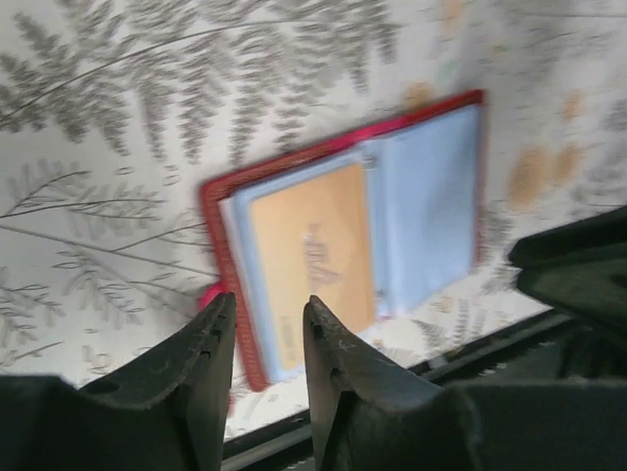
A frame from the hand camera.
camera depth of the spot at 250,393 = 212 millimetres
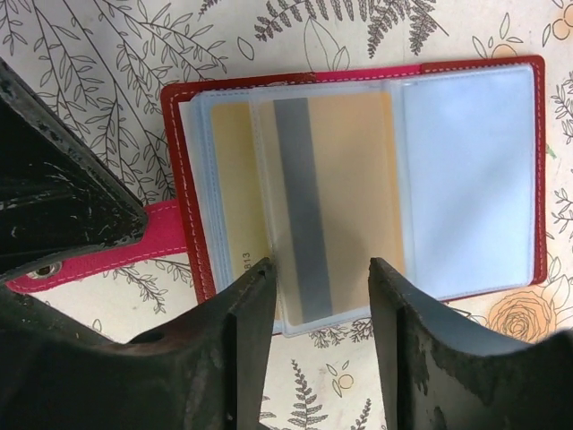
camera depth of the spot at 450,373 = 48 millimetres
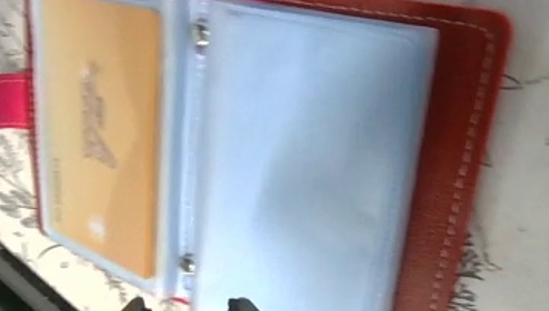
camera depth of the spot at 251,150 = 180 millimetres
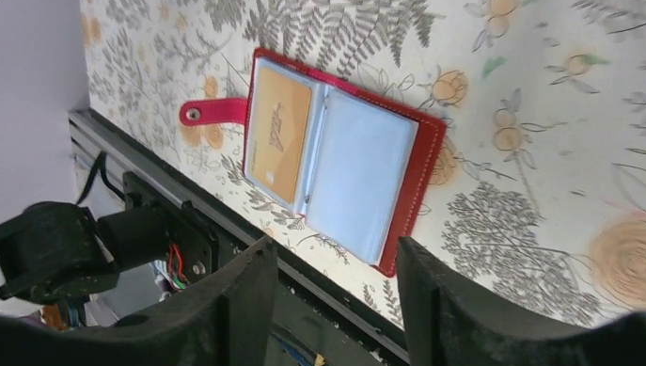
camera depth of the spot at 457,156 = 210 millimetres
